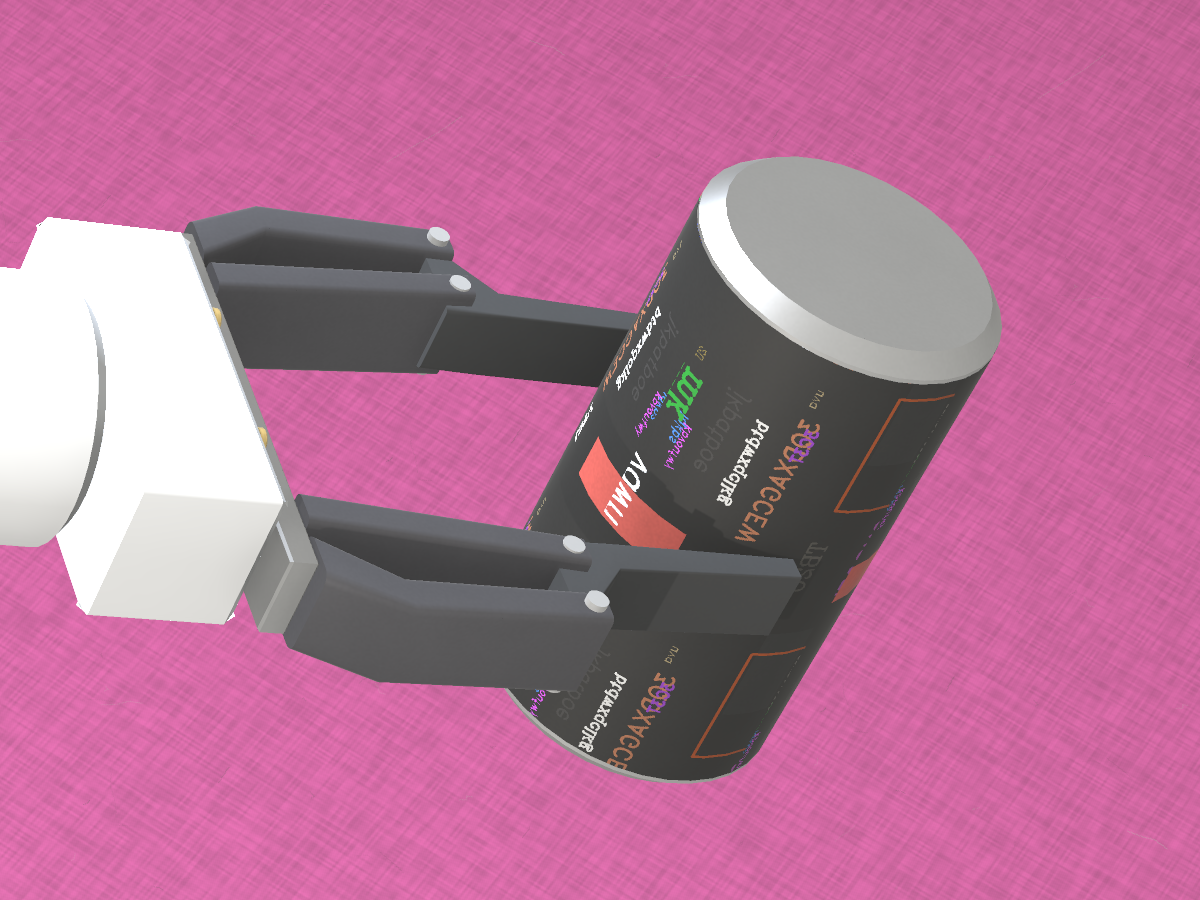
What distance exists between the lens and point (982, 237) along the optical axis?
2.43 m

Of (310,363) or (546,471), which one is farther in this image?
(546,471)

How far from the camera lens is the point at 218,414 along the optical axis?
34.91 inches

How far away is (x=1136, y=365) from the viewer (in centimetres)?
238.9

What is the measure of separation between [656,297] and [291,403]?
1388 mm

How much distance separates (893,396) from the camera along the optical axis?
91.6 centimetres

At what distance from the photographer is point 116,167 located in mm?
2399

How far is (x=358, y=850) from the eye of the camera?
2.16 meters

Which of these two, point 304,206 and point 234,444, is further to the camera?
point 304,206

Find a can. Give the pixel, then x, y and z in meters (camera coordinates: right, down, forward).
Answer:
[761,442], at (0.032, -0.001, 0.923)

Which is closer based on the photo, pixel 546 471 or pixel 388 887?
pixel 388 887

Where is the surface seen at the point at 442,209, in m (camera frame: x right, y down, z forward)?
(-0.080, -0.122, 2.404)

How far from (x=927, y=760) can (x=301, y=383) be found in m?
0.36

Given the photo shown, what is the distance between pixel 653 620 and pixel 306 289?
95 mm

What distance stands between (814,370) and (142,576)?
0.14 metres

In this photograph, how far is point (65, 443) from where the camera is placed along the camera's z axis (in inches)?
34.20

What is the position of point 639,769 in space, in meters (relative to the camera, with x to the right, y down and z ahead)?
(0.008, 0.066, 0.974)

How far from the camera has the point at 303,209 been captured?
2394 mm
